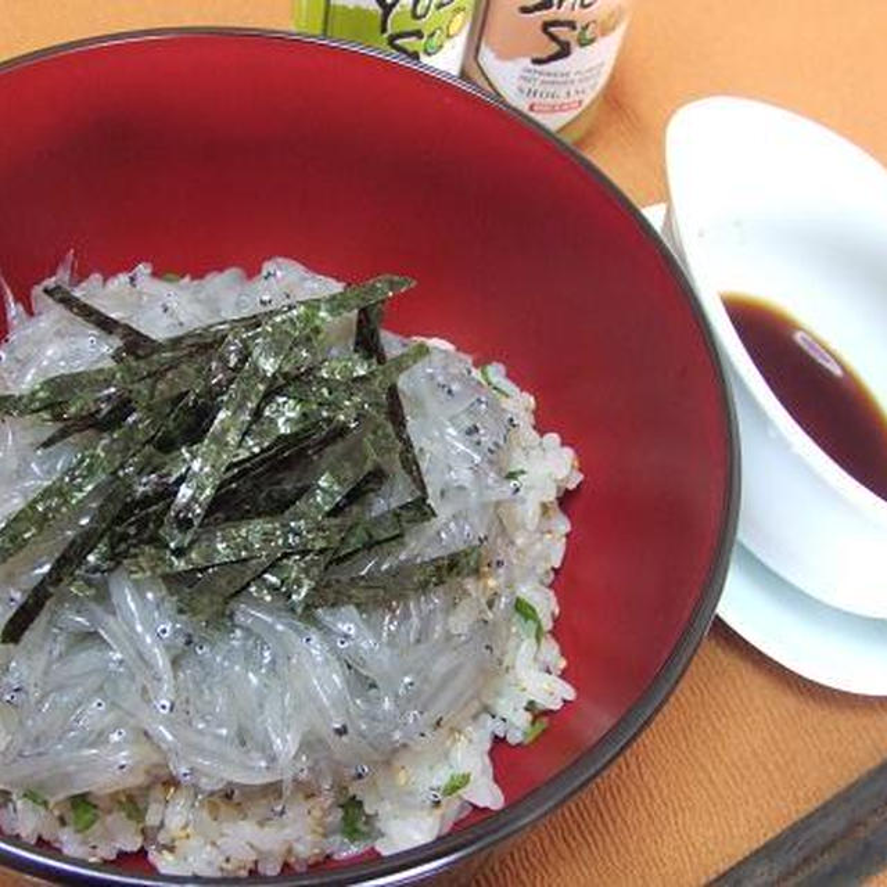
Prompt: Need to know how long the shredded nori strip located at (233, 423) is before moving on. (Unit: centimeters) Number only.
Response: 4.7

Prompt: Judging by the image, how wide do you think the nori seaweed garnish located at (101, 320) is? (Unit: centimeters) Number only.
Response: 0.3

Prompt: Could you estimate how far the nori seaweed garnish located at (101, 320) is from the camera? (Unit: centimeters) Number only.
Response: 35.8

